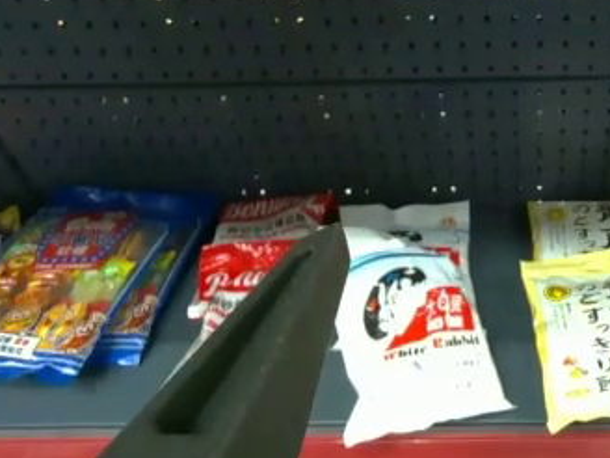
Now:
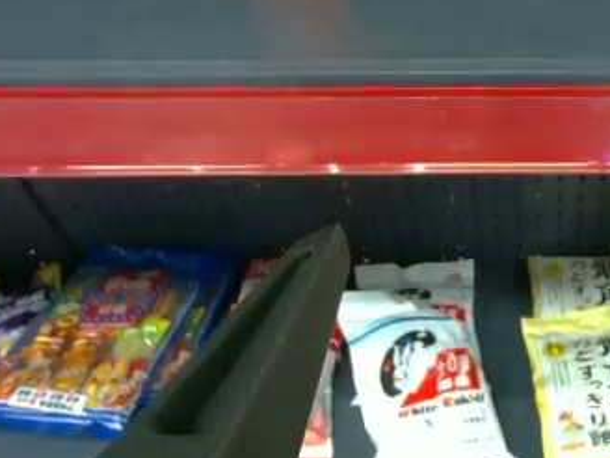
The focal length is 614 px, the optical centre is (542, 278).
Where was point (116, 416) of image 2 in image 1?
[70, 360]
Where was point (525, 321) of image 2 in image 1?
[524, 264]
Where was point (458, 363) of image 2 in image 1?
[450, 302]
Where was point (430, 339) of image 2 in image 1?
[419, 276]
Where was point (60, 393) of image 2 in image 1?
[8, 336]
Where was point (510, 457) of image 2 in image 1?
[507, 404]
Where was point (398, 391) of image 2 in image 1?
[384, 333]
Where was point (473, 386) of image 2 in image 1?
[466, 327]
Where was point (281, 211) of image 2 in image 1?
[259, 147]
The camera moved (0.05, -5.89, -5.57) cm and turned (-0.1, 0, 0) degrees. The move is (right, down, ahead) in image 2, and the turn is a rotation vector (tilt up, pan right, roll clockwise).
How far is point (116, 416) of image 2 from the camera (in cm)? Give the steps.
In image 1: (70, 360)
Lens distortion: small
With the camera's turn undone = (70, 360) rotated by (0.1, 0, 0) degrees = (70, 359)
Shift in y = 359 - 416 = -57 px
Pixels from centre = 359 - 278 = 81 px
Depth = (focal length * move down - pixels from centre * move ahead) / shift = (614 * (-5.89) - 81 * (-5.57)) / (-57) = (-3616.46 - (-451.17)) / (-57) = -3165.29 / (-57) = 55.5 cm
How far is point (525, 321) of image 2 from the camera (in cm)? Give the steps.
In image 1: (524, 264)
Lens distortion: small
With the camera's turn undone = (524, 264) rotated by (0.1, 0, 0) degrees = (524, 263)
Shift in y = 263 - 321 = -58 px
Pixels from centre = 263 - 278 = -15 px
Depth = (focal length * move down - pixels from centre * move ahead) / shift = (614 * (-5.89) - (-15) * (-5.57)) / (-58) = (-3616.46 - 83.55) / (-58) = -3700.01 / (-58) = 63.8 cm
